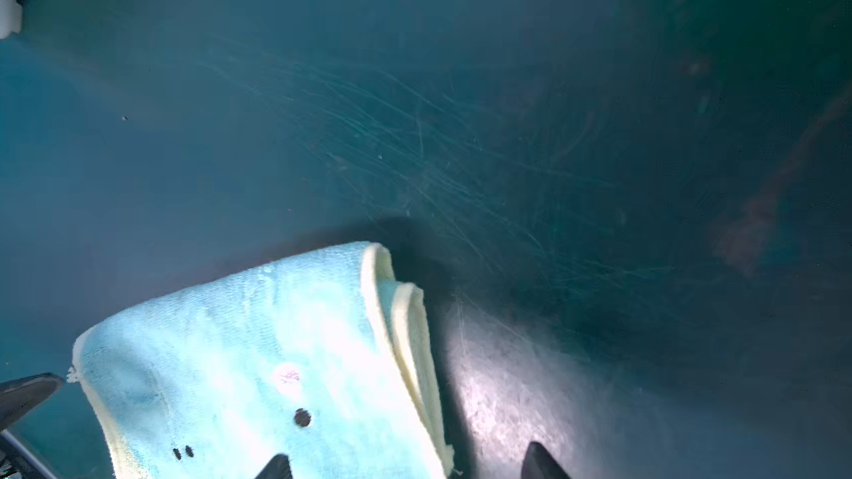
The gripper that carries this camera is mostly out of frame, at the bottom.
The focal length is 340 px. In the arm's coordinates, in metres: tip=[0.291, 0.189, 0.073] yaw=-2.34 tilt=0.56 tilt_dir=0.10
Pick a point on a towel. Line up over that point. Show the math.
Towel: at (247, 375)
Spot straight below the gripper: (438, 399)
Gap right in the image: about -0.095 m
Gap up in the image: about -0.003 m
Image right, in the arm's axes = (cos(yaw), sin(yaw)) = (cos(-2.34), sin(-2.34)) = (-0.696, -0.718)
Image up, in the arm's axes = (-sin(yaw), cos(yaw)) = (0.718, -0.696)
Move = gap right * image right + gap up * image up = -0.095 * (-0.696, -0.718) + (-0.003) * (0.718, -0.696) = (0.064, 0.070) m
Target = tip + move = (0.291, 0.189) + (0.064, 0.070) = (0.355, 0.259) m
Length of the move = sqrt(0.064^2 + 0.070^2) = 0.095 m
Lined up before the move (within 0.02 m)? 0.095 >= 0.02, so no
